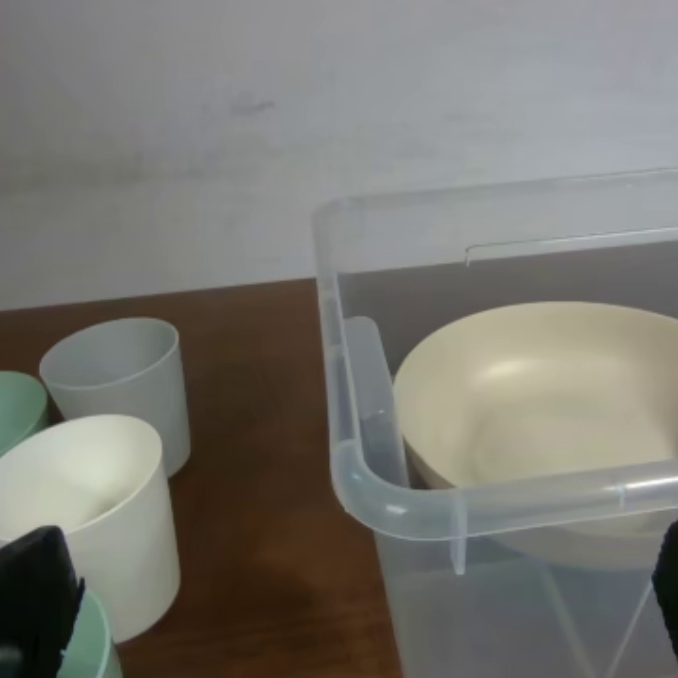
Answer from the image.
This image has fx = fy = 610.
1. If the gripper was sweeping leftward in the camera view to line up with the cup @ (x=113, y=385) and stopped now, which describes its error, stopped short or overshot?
Stopped short.
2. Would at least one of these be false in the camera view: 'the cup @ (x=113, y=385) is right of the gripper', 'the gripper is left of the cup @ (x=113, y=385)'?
Yes.
